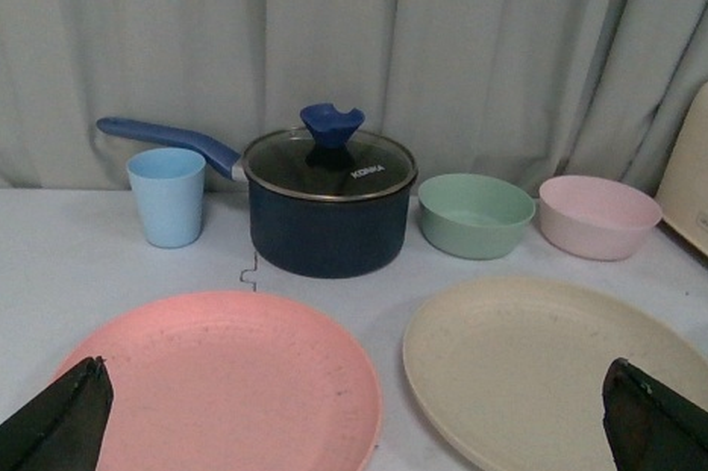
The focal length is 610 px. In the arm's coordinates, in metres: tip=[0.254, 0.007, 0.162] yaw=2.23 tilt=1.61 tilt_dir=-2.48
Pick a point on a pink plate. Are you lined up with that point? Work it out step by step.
Pink plate: at (244, 424)
Where the gripper would land if it went straight down: below the picture
Offset right in the picture ≈ -0.030 m
Offset up in the picture ≈ 0.229 m
Picture right, in the arm's axes = (cos(yaw), sin(yaw)) = (cos(2.23), sin(2.23)) = (-0.612, 0.790)
Picture up, in the arm's axes = (-sin(yaw), cos(yaw)) = (-0.790, -0.612)
Move = offset right × picture right + offset up × picture up = -0.030 × (-0.612, 0.790) + 0.229 × (-0.790, -0.612) = (-0.163, -0.164) m
Goal = tip + move = (0.254, 0.007) + (-0.163, -0.164) = (0.091, -0.157) m
Distance to move = √((-0.163)² + (-0.164)²) = 0.231 m
Lined up (within 0.02 m)? 0.231 ≥ 0.02, so no
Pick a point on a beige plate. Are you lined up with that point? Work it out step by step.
Beige plate: at (510, 356)
Where the gripper would land if it went straight down: below the picture
Offset right in the picture ≈ 0.174 m
Offset up in the picture ≈ 0.297 m
Picture right, in the arm's axes = (cos(yaw), sin(yaw)) = (cos(2.23), sin(2.23)) = (-0.612, 0.790)
Picture up, in the arm's axes = (-sin(yaw), cos(yaw)) = (-0.790, -0.612)
Move = offset right × picture right + offset up × picture up = 0.174 × (-0.612, 0.790) + 0.297 × (-0.790, -0.612) = (-0.341, -0.044) m
Goal = tip + move = (0.254, 0.007) + (-0.341, -0.044) = (-0.087, -0.037) m
Distance to move = √((-0.341)² + (-0.044)²) = 0.344 m
Lined up (within 0.02 m)? 0.344 ≥ 0.02, so no
